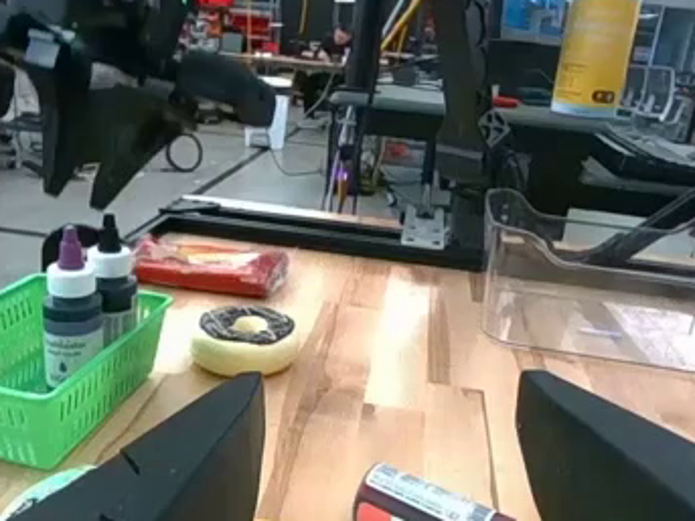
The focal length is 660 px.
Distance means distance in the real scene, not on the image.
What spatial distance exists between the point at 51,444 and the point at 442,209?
1.899 ft

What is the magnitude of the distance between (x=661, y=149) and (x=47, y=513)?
1234 mm

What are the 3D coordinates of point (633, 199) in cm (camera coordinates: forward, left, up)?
(105.5, -45.4, 9.6)

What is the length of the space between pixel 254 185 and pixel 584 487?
4.386 m

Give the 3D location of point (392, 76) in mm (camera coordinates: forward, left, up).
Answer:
(1282, -85, 356)

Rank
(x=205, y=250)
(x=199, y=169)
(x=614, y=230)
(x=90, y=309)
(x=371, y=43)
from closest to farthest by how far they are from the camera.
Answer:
(x=90, y=309)
(x=205, y=250)
(x=614, y=230)
(x=371, y=43)
(x=199, y=169)

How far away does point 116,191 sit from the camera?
39.5cm

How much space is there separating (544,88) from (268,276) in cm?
87.3

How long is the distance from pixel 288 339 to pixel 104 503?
0.428m

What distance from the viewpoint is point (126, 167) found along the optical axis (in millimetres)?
398

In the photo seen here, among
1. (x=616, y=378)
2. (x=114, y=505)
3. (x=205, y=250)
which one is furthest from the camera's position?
(x=205, y=250)

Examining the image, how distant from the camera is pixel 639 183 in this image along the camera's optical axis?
1.055 metres

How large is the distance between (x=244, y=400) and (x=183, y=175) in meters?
4.582

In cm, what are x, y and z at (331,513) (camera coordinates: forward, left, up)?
(35.1, 0.9, -13.7)

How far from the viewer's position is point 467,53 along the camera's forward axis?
0.649m

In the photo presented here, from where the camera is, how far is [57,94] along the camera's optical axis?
0.380 meters

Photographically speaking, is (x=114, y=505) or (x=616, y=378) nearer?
(x=114, y=505)

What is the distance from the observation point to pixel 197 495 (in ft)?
0.225

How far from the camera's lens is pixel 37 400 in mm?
327

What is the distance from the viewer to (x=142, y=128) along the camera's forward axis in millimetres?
394

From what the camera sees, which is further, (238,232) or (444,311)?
(238,232)

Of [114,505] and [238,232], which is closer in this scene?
[114,505]

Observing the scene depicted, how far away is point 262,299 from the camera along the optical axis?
62.2 centimetres
